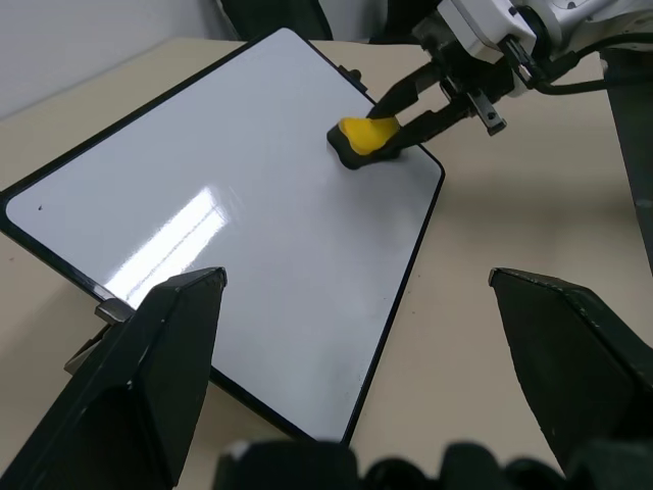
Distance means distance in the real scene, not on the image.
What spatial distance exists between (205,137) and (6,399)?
8.11 inches

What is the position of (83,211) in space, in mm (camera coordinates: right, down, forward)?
(-116, -17, 188)

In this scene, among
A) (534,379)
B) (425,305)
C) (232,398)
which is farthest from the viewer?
(425,305)

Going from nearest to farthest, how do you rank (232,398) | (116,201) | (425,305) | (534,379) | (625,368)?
(625,368) < (534,379) < (116,201) < (232,398) < (425,305)

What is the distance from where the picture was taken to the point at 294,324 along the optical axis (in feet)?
0.726

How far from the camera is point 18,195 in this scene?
17.6 cm

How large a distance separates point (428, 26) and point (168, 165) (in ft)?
0.662

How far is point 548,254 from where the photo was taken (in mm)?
292

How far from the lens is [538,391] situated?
81 millimetres

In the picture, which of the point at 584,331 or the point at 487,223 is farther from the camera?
the point at 487,223

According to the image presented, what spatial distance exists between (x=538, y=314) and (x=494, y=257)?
0.748 ft

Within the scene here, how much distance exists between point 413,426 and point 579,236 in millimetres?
201

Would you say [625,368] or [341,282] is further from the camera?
[341,282]

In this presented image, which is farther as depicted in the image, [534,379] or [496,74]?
[496,74]

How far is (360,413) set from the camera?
0.723 feet

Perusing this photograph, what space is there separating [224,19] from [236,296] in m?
1.032

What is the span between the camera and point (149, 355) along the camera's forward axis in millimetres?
61

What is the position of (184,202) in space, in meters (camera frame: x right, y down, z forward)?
(-0.078, -0.025, 0.218)

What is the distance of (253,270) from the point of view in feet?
0.731

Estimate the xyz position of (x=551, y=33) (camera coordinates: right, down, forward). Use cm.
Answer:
(13.9, -13.3, 24.4)

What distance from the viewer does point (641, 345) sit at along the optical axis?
2.50 inches

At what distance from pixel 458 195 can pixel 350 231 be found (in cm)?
13.1

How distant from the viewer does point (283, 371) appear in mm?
206
